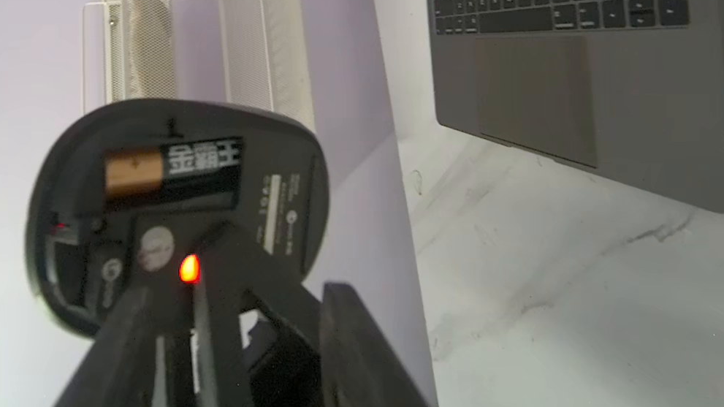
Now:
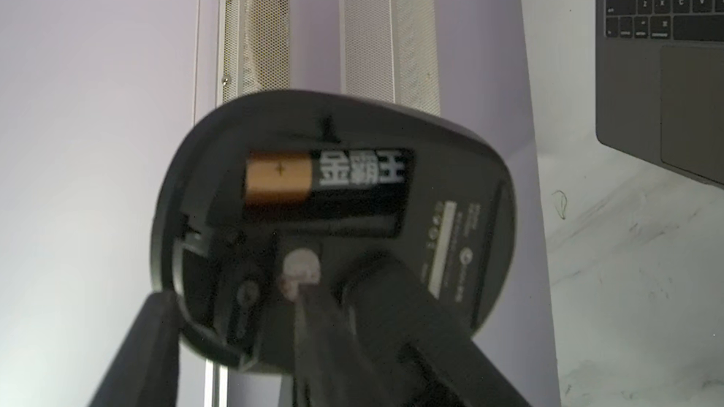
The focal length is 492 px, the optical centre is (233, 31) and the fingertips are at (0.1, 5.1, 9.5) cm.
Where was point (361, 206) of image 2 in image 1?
[205, 187]
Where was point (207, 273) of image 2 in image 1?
[77, 259]
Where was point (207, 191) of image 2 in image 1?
[72, 189]
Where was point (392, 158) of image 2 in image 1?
[229, 146]
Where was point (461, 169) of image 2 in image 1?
[282, 148]
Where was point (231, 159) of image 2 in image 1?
[92, 161]
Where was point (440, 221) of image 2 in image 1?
[268, 191]
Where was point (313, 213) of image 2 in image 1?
[165, 198]
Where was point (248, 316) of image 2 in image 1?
[112, 288]
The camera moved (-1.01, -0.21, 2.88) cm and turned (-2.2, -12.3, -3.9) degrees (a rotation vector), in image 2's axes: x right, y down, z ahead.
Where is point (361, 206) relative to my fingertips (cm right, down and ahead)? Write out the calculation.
Match in image 1: (205, 187)
Lens distortion: small
With the camera's turn undone = (205, 187) rotated by (2.2, 12.3, 3.9) degrees = (301, 169)
Disparity in x = 301 - 361 = -60 px
Pixels from centre = 301 - 233 = 68 px
Depth = (focal length * move right - pixels from centre * move ahead) / disparity = (492 * (-1.01) - 68 * 2.88) / (-60) = (-496.92 - 195.84) / (-60) = -692.76 / (-60) = 11.5 cm
Right of the camera ~ 3.0 cm
Down from the camera ~ 3.8 cm
From the fingertips = (right, down, depth) - fingertips = (3.0, 3.8, 11.5) - (0.1, 5.1, 9.5) = (2.9, -1.3, 2.0) cm
Between the fingers? no
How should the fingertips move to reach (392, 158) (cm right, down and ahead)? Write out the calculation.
Match in image 1: (229, 146)
Lens distortion: small
With the camera's turn undone = (229, 146) rotated by (2.2, 12.3, 3.9) degrees = (328, 131)
Disparity in x = 328 - 392 = -64 px
Pixels from centre = 328 - 233 = 95 px
Depth = (focal length * move right - pixels from centre * move ahead) / disparity = (492 * (-1.01) - 95 * 2.88) / (-64) = (-496.92 - 273.6) / (-64) = -770.52 / (-64) = 12.0 cm
Right of the camera ~ 3.9 cm
Down from the camera ~ 2.9 cm
From the fingertips = (right, down, depth) - fingertips = (3.9, 2.9, 12.0) - (0.1, 5.1, 9.5) = (3.8, -2.2, 2.5) cm
Between the fingers? no
